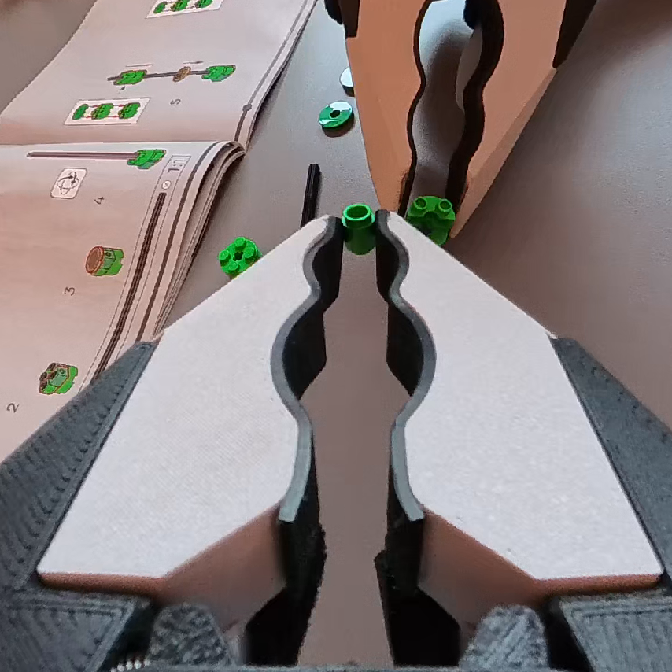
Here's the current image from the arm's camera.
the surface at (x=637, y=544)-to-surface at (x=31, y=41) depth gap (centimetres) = 34.7
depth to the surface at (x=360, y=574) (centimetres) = 18.5
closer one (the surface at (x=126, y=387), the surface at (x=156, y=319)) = surface at (x=126, y=387)
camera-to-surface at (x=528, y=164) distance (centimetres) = 22.8
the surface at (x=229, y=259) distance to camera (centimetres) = 24.6
